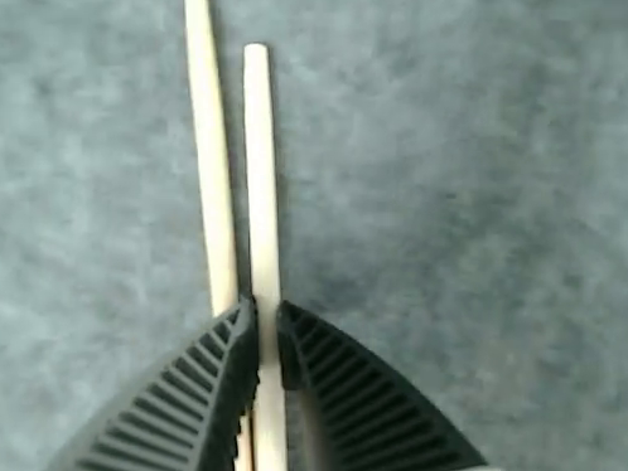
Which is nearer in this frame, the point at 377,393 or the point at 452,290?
the point at 377,393

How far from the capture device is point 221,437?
0.313 feet

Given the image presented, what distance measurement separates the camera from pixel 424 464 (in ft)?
0.274

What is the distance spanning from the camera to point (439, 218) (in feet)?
0.424

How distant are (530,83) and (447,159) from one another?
0.082 feet

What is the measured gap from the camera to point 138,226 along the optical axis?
0.122 meters

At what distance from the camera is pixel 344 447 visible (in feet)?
0.286

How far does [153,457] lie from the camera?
0.084m

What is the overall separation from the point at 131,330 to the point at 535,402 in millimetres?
97

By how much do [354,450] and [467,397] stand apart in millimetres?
58

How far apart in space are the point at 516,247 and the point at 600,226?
0.068 ft

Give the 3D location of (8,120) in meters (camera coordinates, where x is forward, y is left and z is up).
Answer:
(0.116, 0.062, 0.023)

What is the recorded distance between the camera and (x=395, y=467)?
0.083m

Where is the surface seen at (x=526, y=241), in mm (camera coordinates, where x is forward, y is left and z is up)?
(132, -49, -1)

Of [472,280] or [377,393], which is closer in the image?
[377,393]

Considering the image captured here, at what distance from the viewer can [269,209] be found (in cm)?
12.3

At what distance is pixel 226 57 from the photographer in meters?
0.120

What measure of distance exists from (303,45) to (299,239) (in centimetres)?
4.1

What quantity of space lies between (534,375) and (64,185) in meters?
0.115

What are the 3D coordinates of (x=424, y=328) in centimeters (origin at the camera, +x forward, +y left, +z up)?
(13.2, -2.6, -2.2)
